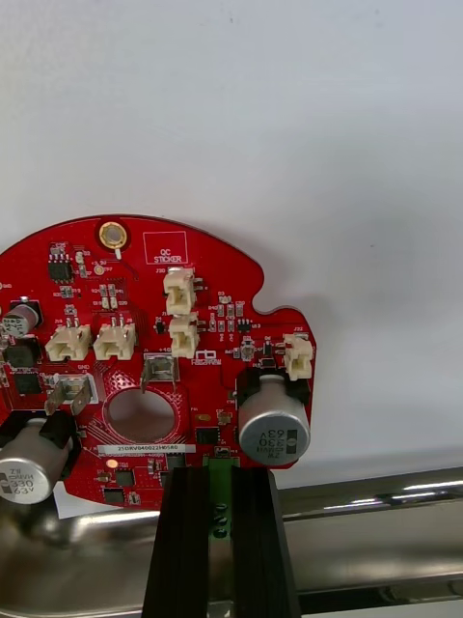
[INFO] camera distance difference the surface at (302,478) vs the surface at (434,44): 0.05 meters
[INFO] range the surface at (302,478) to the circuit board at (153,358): 0.08 meters
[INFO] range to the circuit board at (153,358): 0.10 meters
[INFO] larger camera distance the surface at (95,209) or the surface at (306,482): the surface at (306,482)
